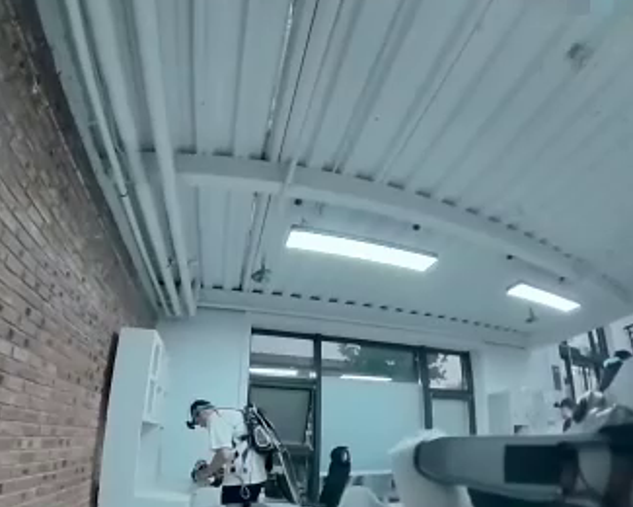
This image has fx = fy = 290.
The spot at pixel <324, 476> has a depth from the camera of 2.83 m.
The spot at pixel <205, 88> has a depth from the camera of 1.55 m.
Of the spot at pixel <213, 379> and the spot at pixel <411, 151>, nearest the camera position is the spot at pixel <411, 151>.
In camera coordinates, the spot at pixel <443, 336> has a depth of 4.06 m.
